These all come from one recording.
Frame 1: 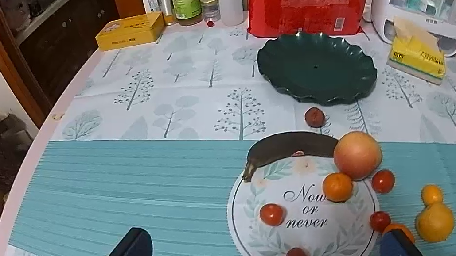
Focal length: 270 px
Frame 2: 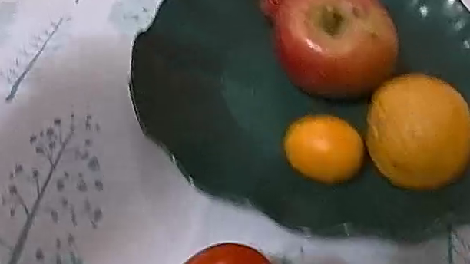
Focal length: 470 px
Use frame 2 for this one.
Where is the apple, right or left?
right
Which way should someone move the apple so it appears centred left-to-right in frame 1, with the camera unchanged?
left
